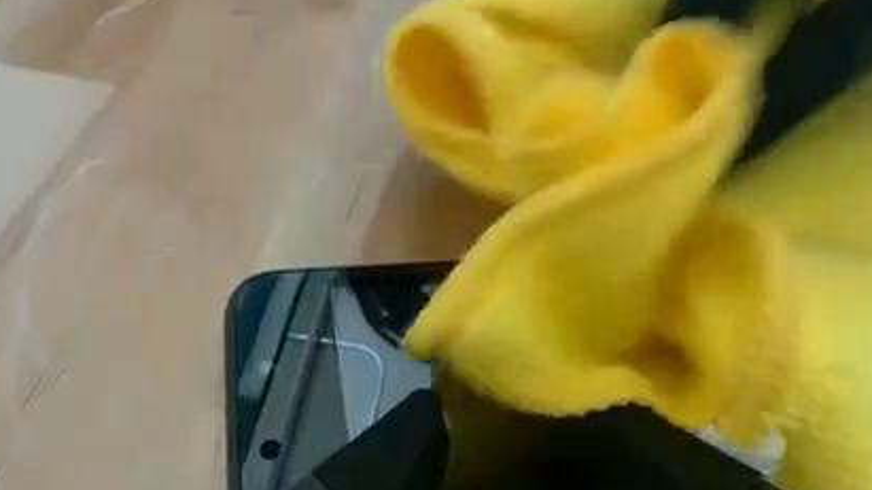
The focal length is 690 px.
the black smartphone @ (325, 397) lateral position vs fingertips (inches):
left by 1.3
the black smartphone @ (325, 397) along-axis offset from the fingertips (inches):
0.4
